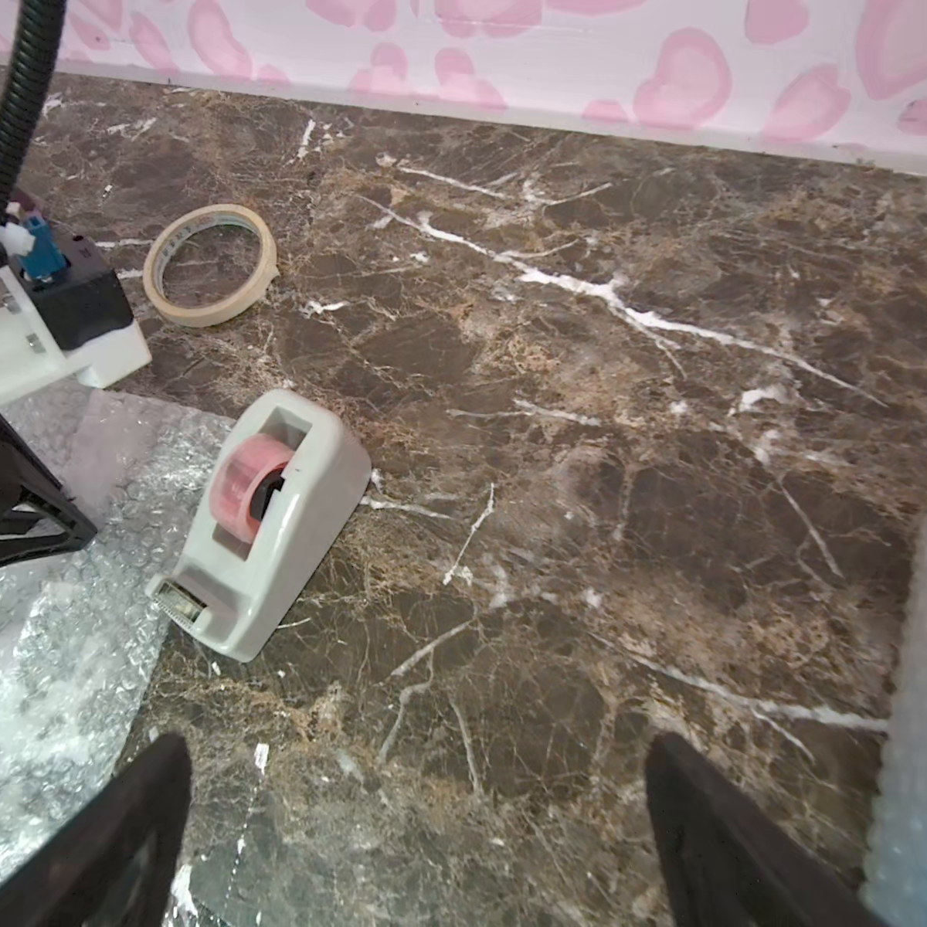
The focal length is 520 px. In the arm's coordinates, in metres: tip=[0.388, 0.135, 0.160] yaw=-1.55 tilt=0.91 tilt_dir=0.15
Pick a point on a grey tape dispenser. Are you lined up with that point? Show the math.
Grey tape dispenser: at (271, 514)
Where the gripper would land if lowered straight down: (469, 739)
Offset right in the image: about -0.084 m
Offset up in the image: about 0.086 m
Image right, in the arm's axes = (cos(yaw), sin(yaw)) = (cos(-1.55), sin(-1.55)) = (0.021, -1.000)
Image up, in the arm's axes = (-sin(yaw), cos(yaw)) = (1.000, 0.021)
Move = offset right * image right + offset up * image up = -0.084 * (0.021, -1.000) + 0.086 * (1.000, 0.021) = (0.084, 0.086) m
Goal = tip + move = (0.388, 0.135) + (0.084, 0.086) = (0.472, 0.221) m
Distance to move = sqrt(0.084^2 + 0.086^2) = 0.120 m
Lined up (within 0.02 m)? 0.120 >= 0.02, so no
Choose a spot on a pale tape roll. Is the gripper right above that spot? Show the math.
Pale tape roll: at (210, 264)
Where the gripper would land if lowered straight down: (469, 739)
Offset right in the image: about -0.170 m
Offset up in the image: about 0.276 m
Image right, in the arm's axes = (cos(yaw), sin(yaw)) = (cos(-1.55), sin(-1.55)) = (0.021, -1.000)
Image up, in the arm's axes = (-sin(yaw), cos(yaw)) = (1.000, 0.021)
Move = offset right * image right + offset up * image up = -0.170 * (0.021, -1.000) + 0.276 * (1.000, 0.021) = (0.272, 0.176) m
Goal = tip + move = (0.388, 0.135) + (0.272, 0.176) = (0.660, 0.311) m
Distance to move = sqrt(0.272^2 + 0.176^2) = 0.324 m
Lined up (within 0.02 m)? 0.324 >= 0.02, so no
